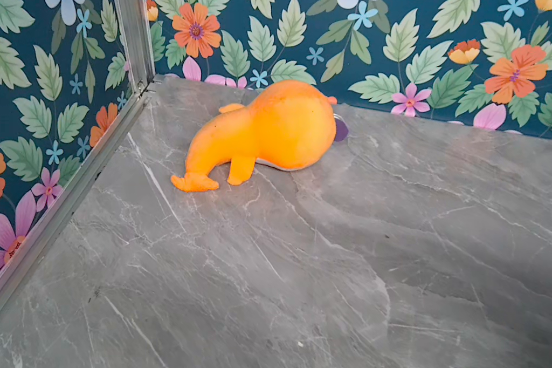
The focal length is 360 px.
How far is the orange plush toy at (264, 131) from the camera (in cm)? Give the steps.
Physical span: about 18.7 cm
Opposite edges: (188, 151), (333, 114)
Span in pixels = sqrt((333 - 188)^2 + (151 - 114)^2) = 150 px
Depth = focal length * physical span / span in pixels = 360 * 18.7 / 150 = 44.9 cm
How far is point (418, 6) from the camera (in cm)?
49.9
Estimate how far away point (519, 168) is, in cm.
50.1
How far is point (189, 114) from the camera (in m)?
0.59
